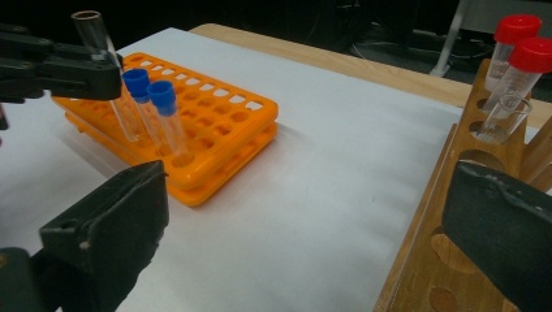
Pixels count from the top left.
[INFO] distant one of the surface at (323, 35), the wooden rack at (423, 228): surface at (323, 35)
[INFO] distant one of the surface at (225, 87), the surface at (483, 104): surface at (225, 87)
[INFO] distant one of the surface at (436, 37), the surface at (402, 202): surface at (436, 37)
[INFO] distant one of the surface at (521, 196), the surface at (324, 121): surface at (324, 121)
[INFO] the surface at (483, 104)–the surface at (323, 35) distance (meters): 1.487
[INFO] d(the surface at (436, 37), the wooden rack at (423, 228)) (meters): 2.159
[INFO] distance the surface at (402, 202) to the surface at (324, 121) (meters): 0.128
